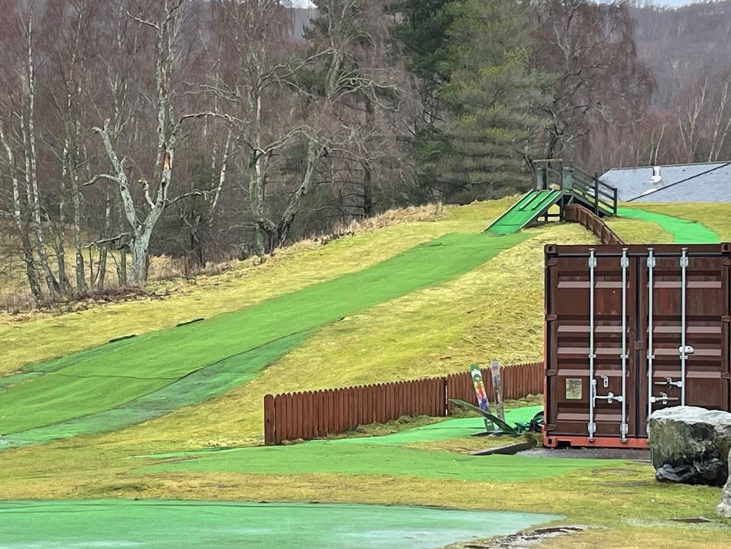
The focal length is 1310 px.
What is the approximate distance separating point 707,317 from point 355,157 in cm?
4270

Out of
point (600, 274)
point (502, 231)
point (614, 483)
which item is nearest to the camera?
point (614, 483)

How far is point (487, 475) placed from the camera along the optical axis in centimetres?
1630

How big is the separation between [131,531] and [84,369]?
22965mm

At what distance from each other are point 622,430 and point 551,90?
188 feet

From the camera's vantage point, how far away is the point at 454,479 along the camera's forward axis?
1572cm

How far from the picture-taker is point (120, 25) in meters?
54.3

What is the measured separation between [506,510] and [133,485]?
4.82m

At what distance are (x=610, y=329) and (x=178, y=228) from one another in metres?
46.3

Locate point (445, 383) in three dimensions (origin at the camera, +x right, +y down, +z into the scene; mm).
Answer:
(1512, 2071, 24856)

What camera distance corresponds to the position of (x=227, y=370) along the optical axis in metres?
32.4

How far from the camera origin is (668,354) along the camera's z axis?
755 inches

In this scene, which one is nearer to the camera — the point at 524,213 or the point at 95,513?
the point at 95,513

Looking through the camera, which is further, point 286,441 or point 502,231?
point 502,231

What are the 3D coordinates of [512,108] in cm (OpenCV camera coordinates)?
(765, -862, 6849)

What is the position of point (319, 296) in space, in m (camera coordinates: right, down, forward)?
(-1.46, 0.71, 42.02)

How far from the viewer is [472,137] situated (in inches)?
2646

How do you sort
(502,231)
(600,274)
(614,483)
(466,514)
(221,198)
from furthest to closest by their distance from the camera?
(221,198)
(502,231)
(600,274)
(614,483)
(466,514)

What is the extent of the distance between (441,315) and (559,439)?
1664 centimetres

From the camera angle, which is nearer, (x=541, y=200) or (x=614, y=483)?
(x=614, y=483)

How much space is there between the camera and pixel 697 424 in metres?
15.2

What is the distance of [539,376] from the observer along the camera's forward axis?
27.5 m

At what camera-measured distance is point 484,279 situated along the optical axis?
134ft
